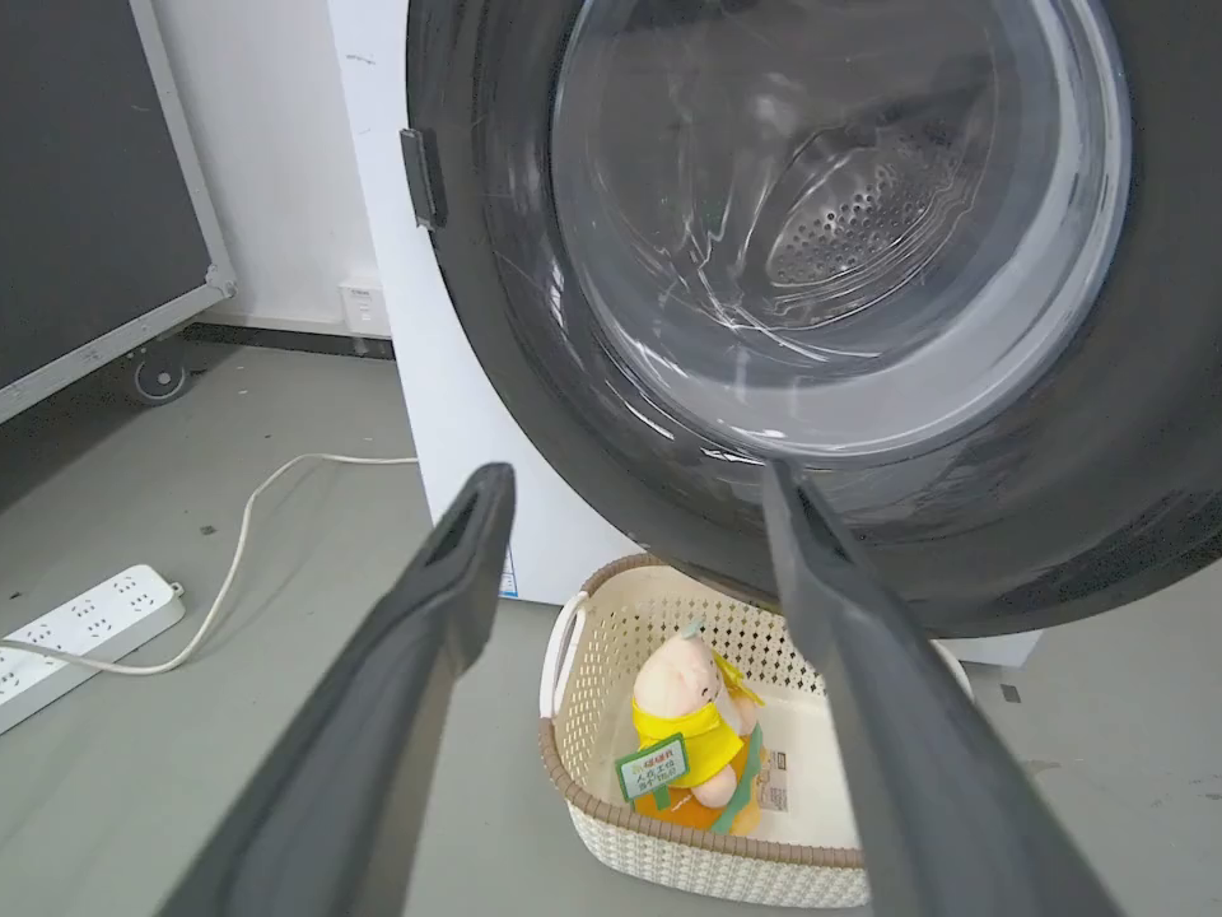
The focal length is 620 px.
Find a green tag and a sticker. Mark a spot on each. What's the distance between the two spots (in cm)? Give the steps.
Green tag: at (652, 767), depth: about 42.9 cm
Sticker: at (770, 780), depth: about 54.7 cm
Offset across the image: about 12.9 cm
Depth offset = 54.7 - 42.9 = 11.8 cm
Total distance = sqrt(offset across the image^2 + depth offset^2) = sqrt(12.9^2 + 11.8^2) = 17.5 cm
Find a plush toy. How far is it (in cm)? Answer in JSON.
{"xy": [681, 713], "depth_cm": 45.2}
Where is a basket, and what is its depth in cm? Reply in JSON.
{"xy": [661, 866], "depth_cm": 42.5}
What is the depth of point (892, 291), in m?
0.451
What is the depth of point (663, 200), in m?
0.450
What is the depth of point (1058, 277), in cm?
37.7
